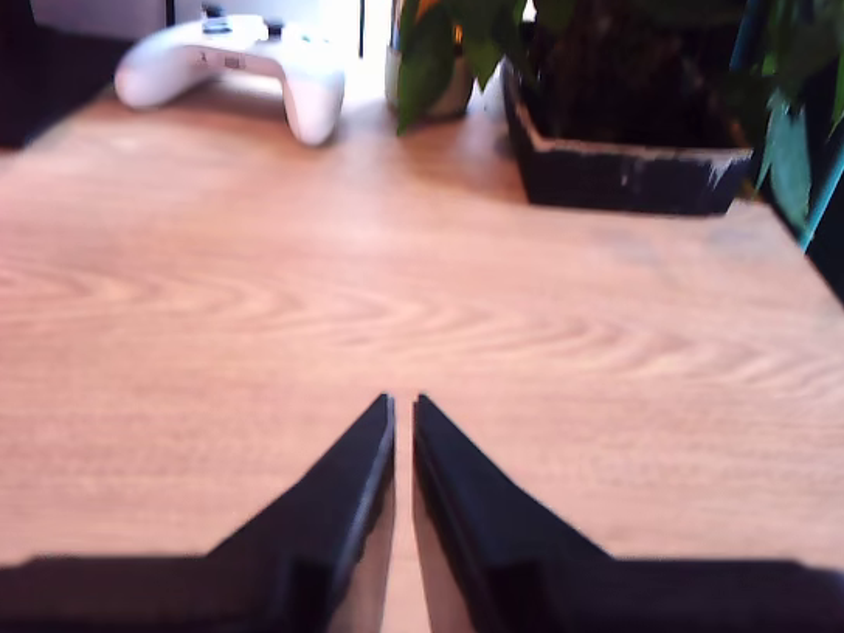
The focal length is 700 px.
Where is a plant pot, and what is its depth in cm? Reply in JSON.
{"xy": [658, 179], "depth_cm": 39.1}
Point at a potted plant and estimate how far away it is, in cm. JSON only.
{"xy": [621, 124], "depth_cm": 46.0}
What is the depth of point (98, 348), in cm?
29.7
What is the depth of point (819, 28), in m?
0.333
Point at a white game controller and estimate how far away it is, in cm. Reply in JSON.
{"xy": [176, 58], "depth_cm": 47.8}
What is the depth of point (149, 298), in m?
0.324
